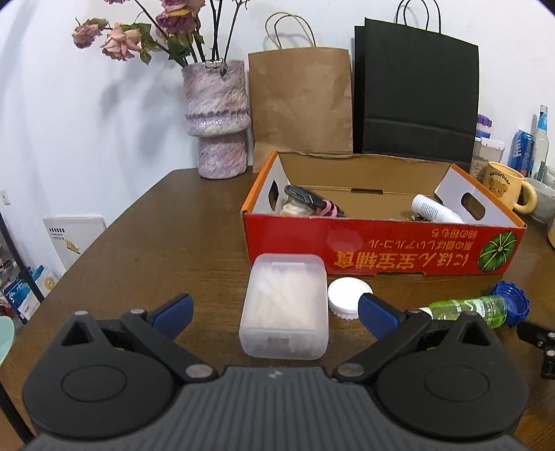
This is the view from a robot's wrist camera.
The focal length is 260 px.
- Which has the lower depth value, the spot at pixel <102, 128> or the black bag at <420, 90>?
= black bag at <420, 90>
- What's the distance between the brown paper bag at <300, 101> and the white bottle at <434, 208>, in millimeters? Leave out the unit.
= 328
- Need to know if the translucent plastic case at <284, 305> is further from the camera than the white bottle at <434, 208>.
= No.
